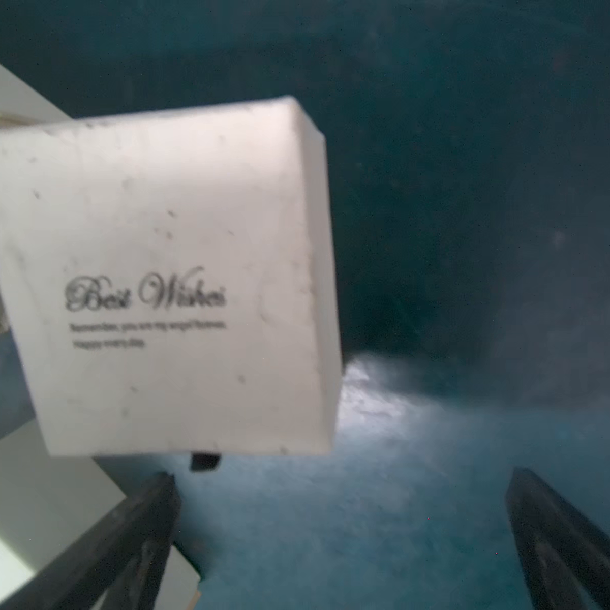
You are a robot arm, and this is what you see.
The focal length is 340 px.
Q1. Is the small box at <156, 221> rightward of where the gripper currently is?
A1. no

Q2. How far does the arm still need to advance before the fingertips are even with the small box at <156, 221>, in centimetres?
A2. 0.8 cm

